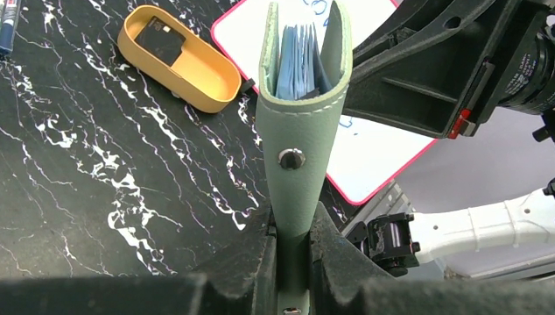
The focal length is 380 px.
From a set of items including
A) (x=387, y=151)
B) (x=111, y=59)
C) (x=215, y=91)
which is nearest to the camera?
(x=111, y=59)

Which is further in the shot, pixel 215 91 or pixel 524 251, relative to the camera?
pixel 524 251

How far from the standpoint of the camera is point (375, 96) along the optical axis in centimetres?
20.6

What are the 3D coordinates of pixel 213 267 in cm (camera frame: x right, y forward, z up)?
(-1.4, 8.2, -2.4)

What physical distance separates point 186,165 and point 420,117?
391 millimetres

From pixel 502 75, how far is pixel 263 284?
0.197 meters

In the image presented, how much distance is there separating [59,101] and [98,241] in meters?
0.182

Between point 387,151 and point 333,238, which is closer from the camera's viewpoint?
point 333,238

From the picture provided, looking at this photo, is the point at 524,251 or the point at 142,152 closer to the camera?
the point at 142,152

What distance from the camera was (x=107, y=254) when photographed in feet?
1.412

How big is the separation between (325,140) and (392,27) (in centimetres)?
15.0

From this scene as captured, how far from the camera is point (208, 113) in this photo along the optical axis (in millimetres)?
618

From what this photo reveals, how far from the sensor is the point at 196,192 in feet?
1.764

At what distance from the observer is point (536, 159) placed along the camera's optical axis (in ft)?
2.219

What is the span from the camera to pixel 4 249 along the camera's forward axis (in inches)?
14.83

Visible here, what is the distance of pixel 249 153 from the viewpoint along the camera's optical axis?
635mm

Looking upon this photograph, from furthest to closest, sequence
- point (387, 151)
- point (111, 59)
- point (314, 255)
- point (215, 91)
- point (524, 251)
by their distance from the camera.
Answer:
point (524, 251), point (387, 151), point (215, 91), point (111, 59), point (314, 255)

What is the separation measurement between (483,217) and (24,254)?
21.76 inches

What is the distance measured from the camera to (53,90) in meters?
0.479

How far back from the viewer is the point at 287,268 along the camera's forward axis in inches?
4.81

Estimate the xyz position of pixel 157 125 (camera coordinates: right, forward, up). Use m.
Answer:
(-0.170, 0.548, 0.046)

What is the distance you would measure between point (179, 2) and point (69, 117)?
0.330m

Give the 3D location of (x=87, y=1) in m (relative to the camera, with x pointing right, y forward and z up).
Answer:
(-0.281, 0.572, 0.231)
